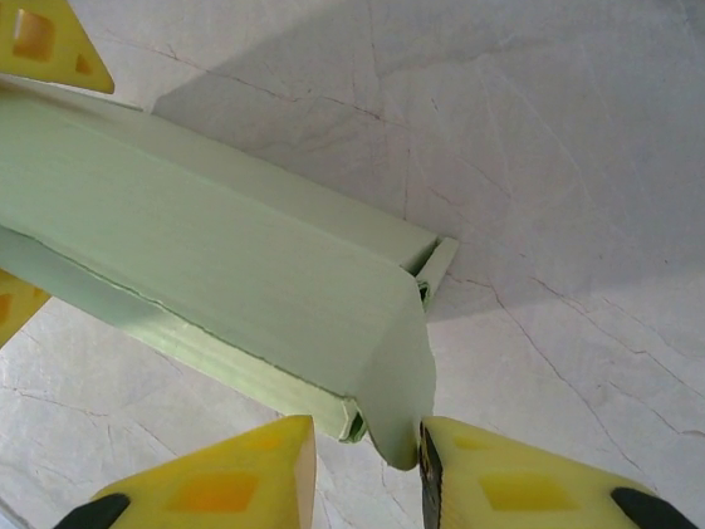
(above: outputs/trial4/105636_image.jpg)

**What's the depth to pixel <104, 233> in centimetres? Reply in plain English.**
Maybe 8.4 centimeters.

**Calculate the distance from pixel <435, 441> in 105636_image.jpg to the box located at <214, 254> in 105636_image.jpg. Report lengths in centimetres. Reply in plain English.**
My estimate is 4.8 centimeters.

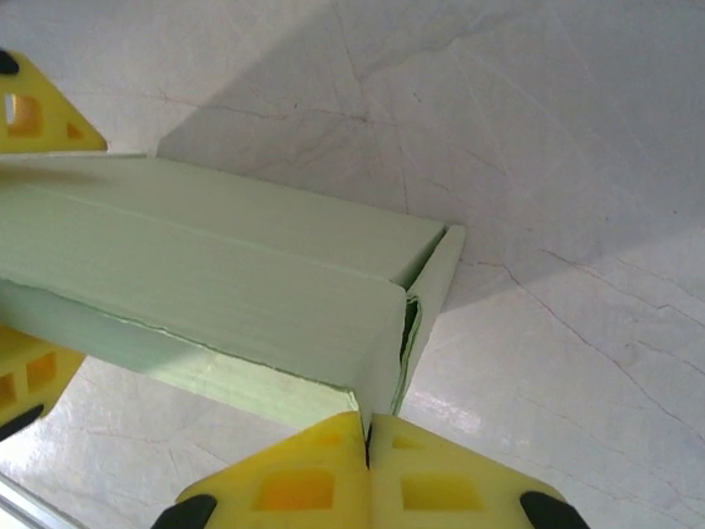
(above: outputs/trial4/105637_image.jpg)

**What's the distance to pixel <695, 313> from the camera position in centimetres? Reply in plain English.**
18.3 centimeters, roughly.

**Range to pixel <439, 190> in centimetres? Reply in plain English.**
20.1 centimeters from the camera.

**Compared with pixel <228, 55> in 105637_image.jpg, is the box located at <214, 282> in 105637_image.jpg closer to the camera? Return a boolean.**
True

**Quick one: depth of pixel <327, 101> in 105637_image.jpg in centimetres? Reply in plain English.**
I'd estimate 20.8 centimeters.

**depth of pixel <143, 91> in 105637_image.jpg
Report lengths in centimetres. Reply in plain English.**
The depth is 23.2 centimeters.

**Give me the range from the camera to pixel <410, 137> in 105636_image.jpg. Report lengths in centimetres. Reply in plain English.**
Somewhere near 19.8 centimeters.

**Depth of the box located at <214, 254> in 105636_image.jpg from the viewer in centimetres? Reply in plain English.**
Its depth is about 8.4 centimeters.

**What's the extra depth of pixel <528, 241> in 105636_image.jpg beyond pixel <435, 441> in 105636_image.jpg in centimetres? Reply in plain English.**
Pixel <528, 241> in 105636_image.jpg sits 11.3 centimeters further back.

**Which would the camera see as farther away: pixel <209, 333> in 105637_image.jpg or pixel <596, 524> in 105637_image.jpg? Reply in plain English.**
Farther: pixel <596, 524> in 105637_image.jpg

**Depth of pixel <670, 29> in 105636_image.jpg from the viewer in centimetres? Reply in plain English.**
17.2 centimeters.

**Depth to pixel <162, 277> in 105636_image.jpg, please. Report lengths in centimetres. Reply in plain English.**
Pixel <162, 277> in 105636_image.jpg sits about 7.9 centimeters away.

